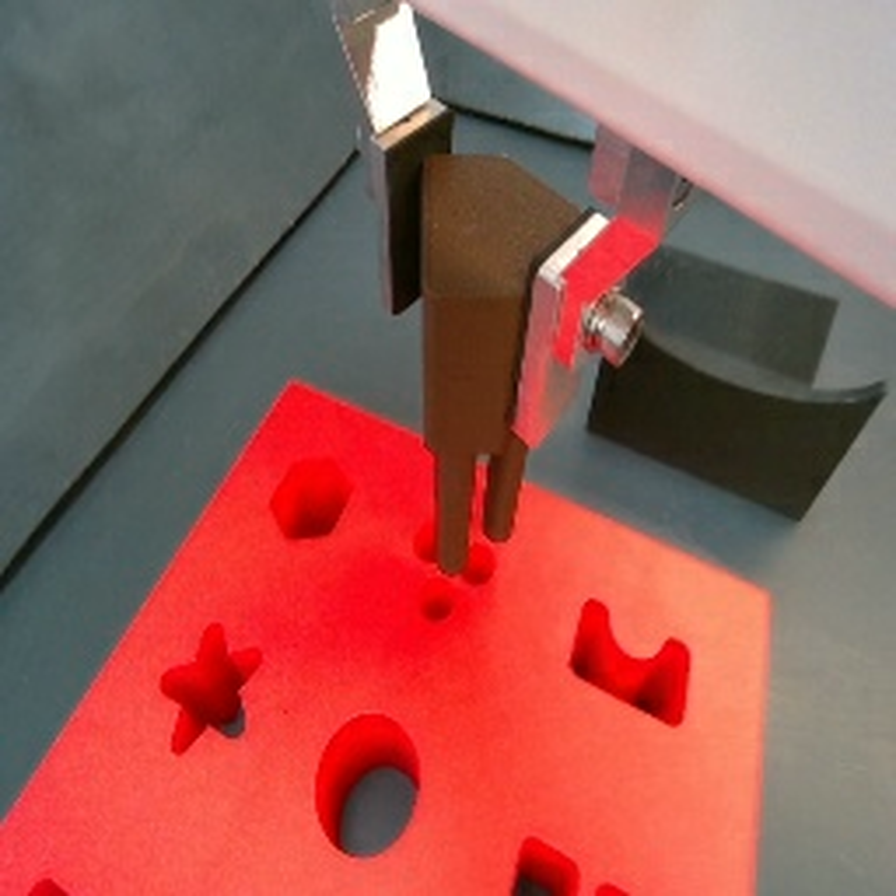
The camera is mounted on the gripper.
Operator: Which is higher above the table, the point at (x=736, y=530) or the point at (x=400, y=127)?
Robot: The point at (x=400, y=127).
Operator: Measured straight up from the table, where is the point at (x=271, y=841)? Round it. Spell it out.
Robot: Five centimetres.
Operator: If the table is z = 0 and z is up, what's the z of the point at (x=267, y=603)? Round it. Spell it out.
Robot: Five centimetres.
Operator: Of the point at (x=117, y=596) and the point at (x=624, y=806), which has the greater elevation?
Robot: The point at (x=624, y=806).
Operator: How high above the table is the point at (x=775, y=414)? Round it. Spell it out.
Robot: Five centimetres.
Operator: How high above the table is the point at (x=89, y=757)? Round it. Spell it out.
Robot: Five centimetres.
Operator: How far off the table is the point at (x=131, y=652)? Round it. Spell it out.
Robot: Five centimetres.
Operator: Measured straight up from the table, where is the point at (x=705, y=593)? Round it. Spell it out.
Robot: Five centimetres.
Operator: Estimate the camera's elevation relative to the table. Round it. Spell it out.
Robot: Twenty-four centimetres.
